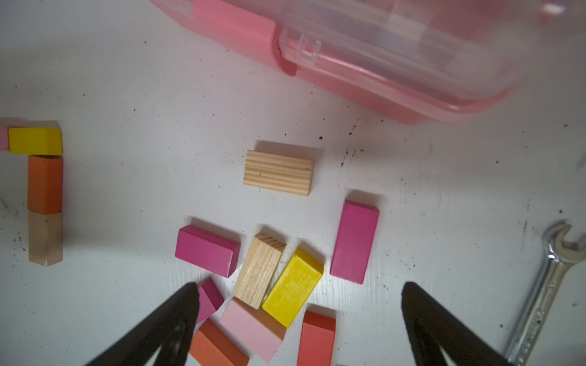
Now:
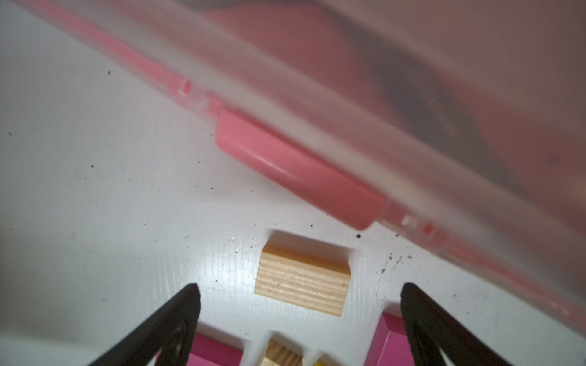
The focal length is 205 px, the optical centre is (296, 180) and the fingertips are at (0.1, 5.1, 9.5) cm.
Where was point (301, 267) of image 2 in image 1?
[275, 158]
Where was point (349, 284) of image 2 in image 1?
[313, 173]
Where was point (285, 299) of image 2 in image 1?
[266, 186]
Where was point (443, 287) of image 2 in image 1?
[391, 172]
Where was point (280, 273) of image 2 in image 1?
[261, 165]
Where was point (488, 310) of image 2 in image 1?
[431, 191]
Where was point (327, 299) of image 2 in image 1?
[297, 182]
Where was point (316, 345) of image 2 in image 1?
[295, 233]
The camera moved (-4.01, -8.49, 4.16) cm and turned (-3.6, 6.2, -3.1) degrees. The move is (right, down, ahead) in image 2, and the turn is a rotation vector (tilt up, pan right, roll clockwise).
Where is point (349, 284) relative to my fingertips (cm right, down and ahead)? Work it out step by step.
Match in image 1: (313, 173)
Lens distortion: small
Corrected for the turn = (313, 173) rotated by (3.6, -6.2, 3.1) degrees = (292, 160)
Shift in y = 160 - 284 = -124 px
Pixels from centre = 160 - 180 = -20 px
Depth = (focal length * move down - pixels from centre * move ahead) / shift = (205 * (-8.49) - (-20) * 4.16) / (-124) = (-1740.45 - (-83.2)) / (-124) = -1657.25 / (-124) = 13.4 cm
Right of the camera ~ 3.5 cm
Down from the camera ~ 6.3 cm
Offset = (right, down, depth) - fingertips = (3.5, 6.3, 13.4) - (0.1, 5.1, 9.5) = (3.4, 1.2, 3.9) cm
Is that point where the fingertips would close? no
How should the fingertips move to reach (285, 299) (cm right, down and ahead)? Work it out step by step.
Match in image 1: (266, 186)
Lens distortion: small
Corrected for the turn = (266, 186) rotated by (3.6, -6.2, 3.1) degrees = (243, 171)
Shift in y = 171 - 299 = -128 px
Pixels from centre = 171 - 180 = -9 px
Depth = (focal length * move down - pixels from centre * move ahead) / shift = (205 * (-8.49) - (-9) * 4.16) / (-128) = (-1740.45 - (-37.44)) / (-128) = -1703.01 / (-128) = 13.3 cm
Right of the camera ~ -0.7 cm
Down from the camera ~ 7.2 cm
Offset = (right, down, depth) - fingertips = (-0.7, 7.2, 13.3) - (0.1, 5.1, 9.5) = (-0.8, 2.1, 3.8) cm
Is that point where the fingertips would close? no
